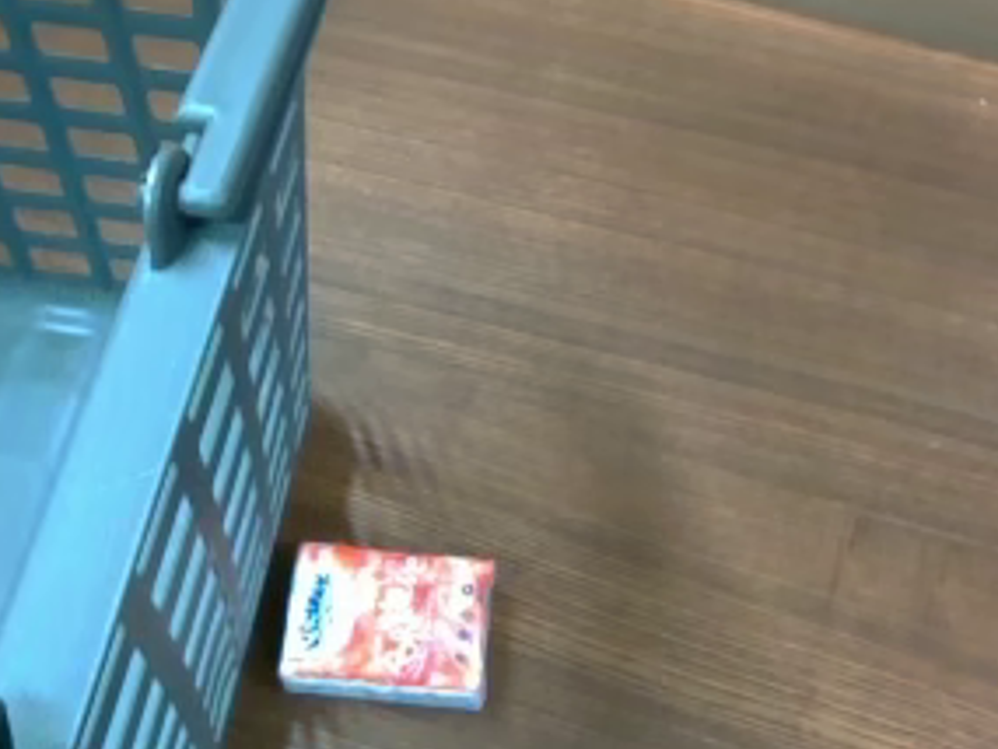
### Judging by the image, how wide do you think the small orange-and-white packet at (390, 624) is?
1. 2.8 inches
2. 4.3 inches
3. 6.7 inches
1. 2.8 inches

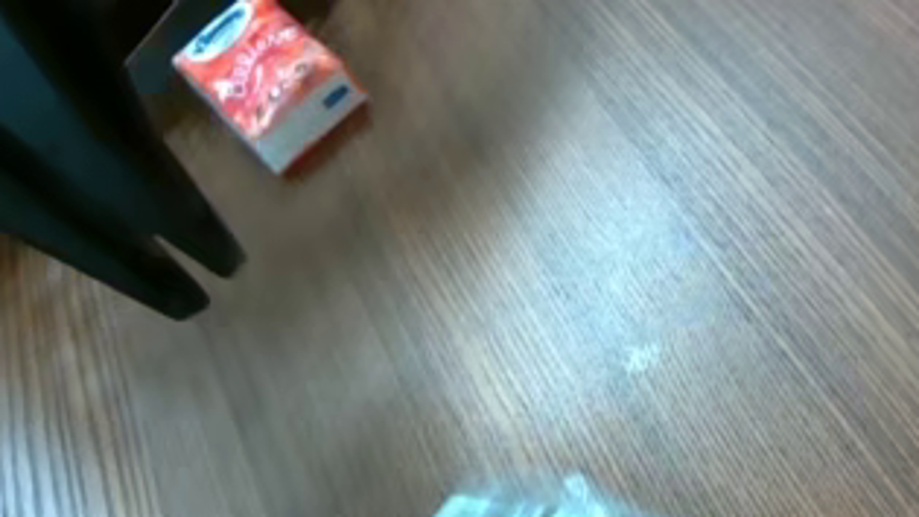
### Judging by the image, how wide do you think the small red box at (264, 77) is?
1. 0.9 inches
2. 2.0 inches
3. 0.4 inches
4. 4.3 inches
2. 2.0 inches

